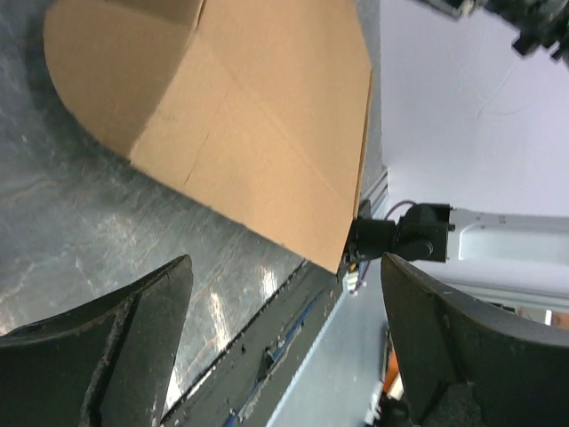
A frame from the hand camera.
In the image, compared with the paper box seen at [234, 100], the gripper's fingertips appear lower.
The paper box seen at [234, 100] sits 8.3 centimetres from the gripper's fingertips.
